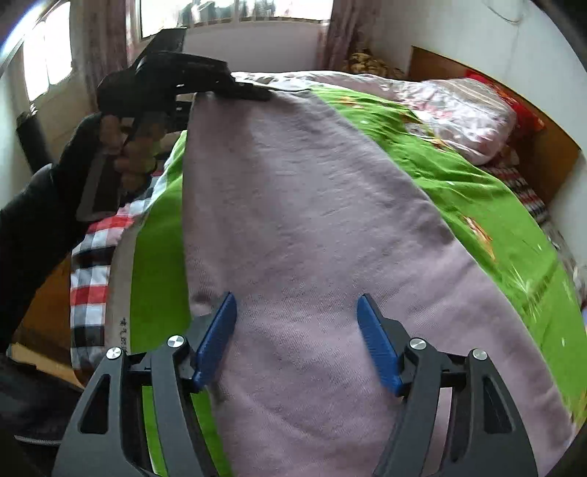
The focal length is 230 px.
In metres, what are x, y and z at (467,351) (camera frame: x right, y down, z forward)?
(0.102, 0.064, 0.093)

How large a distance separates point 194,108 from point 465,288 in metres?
0.255

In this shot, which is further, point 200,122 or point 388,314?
point 200,122

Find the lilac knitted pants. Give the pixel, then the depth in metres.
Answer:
(312, 205), 0.153 metres

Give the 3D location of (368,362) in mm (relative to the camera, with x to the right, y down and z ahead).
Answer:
(35, 57, 94)

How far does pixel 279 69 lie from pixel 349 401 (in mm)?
2065

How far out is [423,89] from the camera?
0.891 meters

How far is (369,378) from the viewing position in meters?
0.089

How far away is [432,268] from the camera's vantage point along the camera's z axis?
0.418 feet

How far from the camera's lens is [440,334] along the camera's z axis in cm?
10.1

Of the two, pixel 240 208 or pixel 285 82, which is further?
pixel 285 82

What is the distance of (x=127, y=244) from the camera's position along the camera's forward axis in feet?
0.510

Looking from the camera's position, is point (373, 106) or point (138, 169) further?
point (373, 106)

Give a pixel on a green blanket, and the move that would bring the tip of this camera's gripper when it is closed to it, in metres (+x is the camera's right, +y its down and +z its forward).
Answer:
(458, 176), offset (0.216, -0.124, 0.105)

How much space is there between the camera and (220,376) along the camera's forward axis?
8.8 cm

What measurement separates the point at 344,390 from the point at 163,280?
0.133 meters

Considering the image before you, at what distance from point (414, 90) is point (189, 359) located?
1.419 m

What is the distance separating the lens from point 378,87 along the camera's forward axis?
2.997 ft

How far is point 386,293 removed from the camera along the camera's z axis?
119 millimetres
